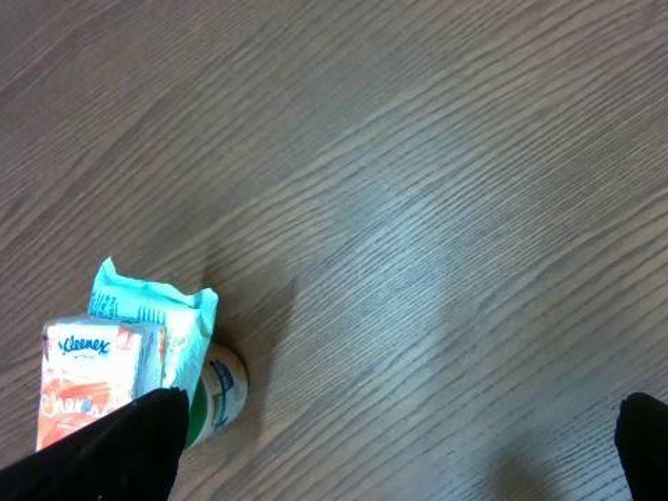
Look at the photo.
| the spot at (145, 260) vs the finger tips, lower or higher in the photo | higher |
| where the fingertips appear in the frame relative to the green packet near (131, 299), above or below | below |
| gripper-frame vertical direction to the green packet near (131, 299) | down |
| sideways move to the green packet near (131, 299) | 15.4 cm to the left |
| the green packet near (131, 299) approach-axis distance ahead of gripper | 14.5 cm |
